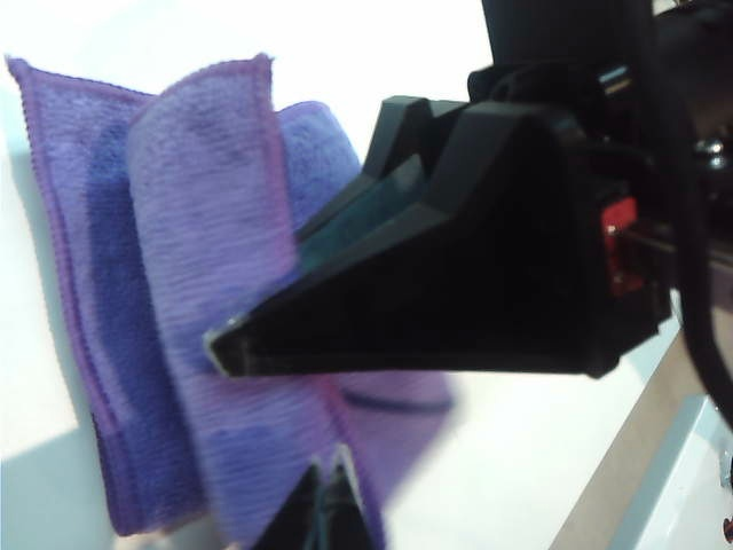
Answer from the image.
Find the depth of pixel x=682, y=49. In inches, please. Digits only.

4.7

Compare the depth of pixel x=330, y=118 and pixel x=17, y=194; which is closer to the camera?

pixel x=17, y=194

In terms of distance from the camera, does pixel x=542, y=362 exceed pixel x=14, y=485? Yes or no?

No.

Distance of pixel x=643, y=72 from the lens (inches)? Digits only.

4.1

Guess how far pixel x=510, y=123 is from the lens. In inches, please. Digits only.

3.8

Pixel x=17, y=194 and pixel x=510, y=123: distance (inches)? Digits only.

6.2

